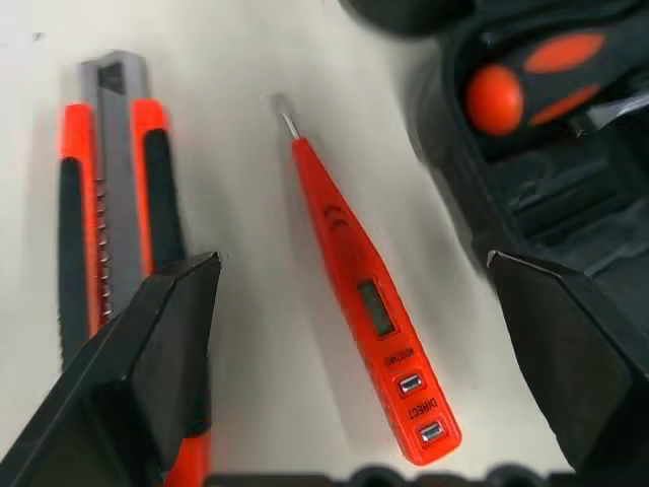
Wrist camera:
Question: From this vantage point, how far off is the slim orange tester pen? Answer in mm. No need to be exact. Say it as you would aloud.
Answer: one hundred seventeen millimetres

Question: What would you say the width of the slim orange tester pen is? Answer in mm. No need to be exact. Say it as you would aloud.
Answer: seventeen millimetres

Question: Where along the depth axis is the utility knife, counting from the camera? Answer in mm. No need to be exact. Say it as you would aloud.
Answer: one hundred thirteen millimetres

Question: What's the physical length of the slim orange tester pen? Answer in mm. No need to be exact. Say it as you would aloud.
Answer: one hundred fourteen millimetres

